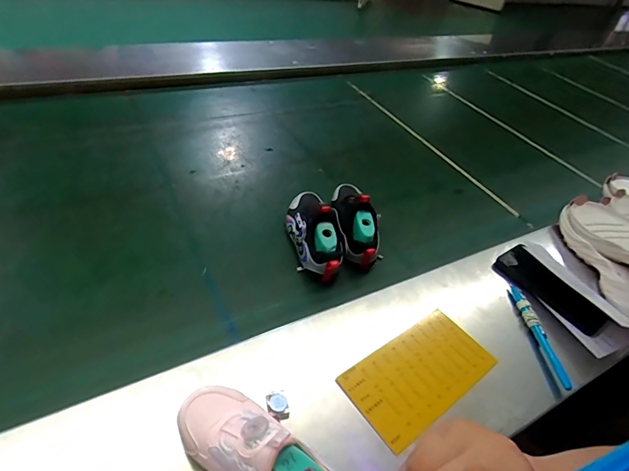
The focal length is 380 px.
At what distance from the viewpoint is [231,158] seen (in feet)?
2.581

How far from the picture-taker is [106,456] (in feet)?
1.200

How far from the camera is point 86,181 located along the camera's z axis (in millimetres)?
674

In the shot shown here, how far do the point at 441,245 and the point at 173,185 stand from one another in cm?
52.2

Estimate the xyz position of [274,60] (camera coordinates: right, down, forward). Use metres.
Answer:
(-0.118, -0.513, 1.123)

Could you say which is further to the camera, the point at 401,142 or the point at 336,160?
the point at 401,142

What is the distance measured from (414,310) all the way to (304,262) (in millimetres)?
177

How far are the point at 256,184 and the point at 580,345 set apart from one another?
57.7cm

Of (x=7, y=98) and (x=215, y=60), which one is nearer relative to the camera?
(x=7, y=98)

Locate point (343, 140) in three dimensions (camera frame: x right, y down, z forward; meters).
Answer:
(0.066, -0.216, 0.871)

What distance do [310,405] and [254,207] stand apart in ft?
1.230

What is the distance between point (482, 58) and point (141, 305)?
55.50 inches

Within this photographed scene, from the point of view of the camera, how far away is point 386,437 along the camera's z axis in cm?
41.3

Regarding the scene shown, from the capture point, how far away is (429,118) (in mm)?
1034

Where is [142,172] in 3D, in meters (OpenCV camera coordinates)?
(-0.312, -0.114, 0.696)

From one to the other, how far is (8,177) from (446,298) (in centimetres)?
74.5

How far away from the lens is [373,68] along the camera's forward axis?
1.163 meters

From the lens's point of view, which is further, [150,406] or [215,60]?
[215,60]

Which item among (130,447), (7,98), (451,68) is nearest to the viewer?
(130,447)

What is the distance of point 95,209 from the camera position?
0.644 m

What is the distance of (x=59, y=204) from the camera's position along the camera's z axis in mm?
638

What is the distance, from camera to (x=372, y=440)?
0.409 metres

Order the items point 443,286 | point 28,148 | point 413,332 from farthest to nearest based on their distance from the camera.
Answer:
point 28,148 > point 443,286 > point 413,332
